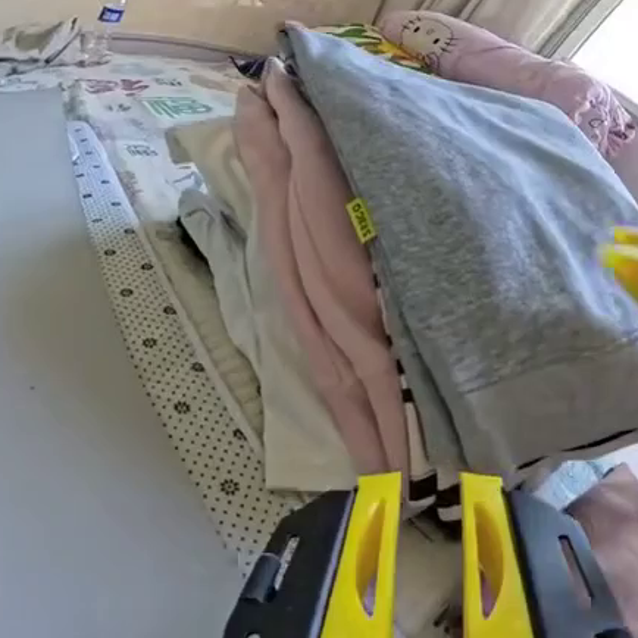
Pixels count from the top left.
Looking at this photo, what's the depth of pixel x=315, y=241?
27.9 cm
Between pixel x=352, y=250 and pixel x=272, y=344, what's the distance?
8.8 cm
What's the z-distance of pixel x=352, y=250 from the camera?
26.9 cm
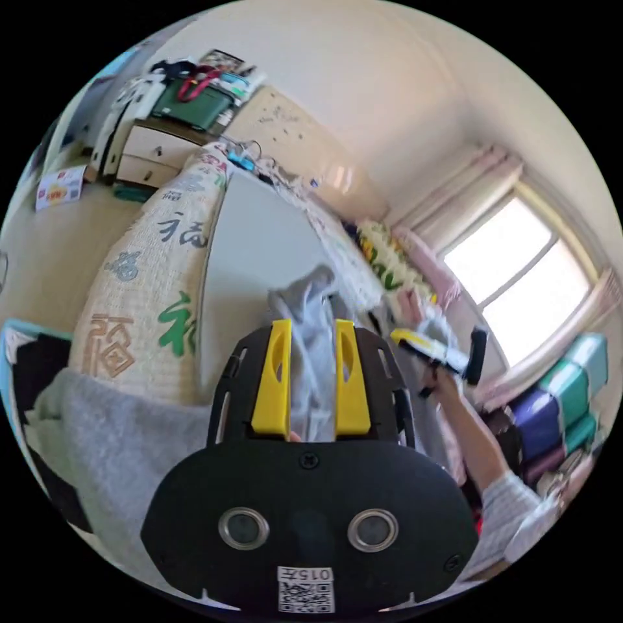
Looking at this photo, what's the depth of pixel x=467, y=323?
145.3 cm
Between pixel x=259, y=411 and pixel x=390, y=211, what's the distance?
276.7 cm
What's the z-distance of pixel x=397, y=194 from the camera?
200.1 cm
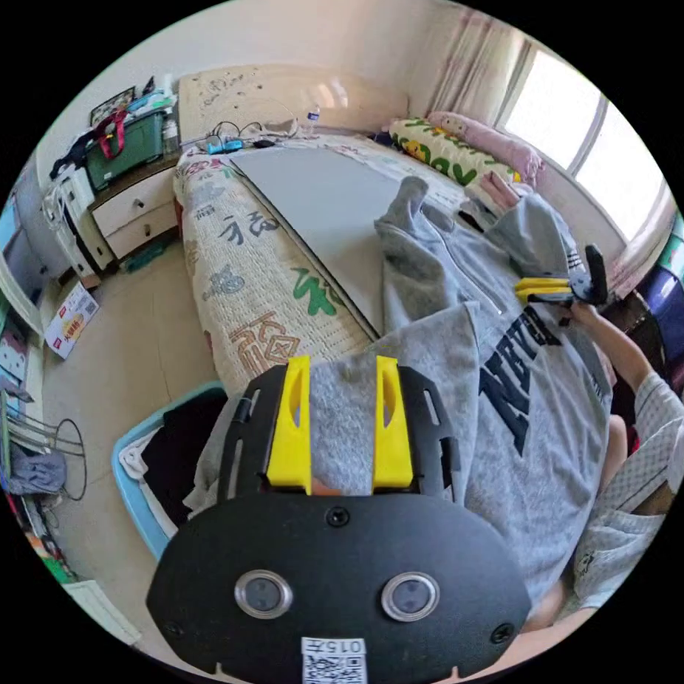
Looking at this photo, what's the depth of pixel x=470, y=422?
18.8 cm
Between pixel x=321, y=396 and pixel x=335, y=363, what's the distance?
3.9 cm
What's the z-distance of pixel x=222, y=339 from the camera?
24.4 cm
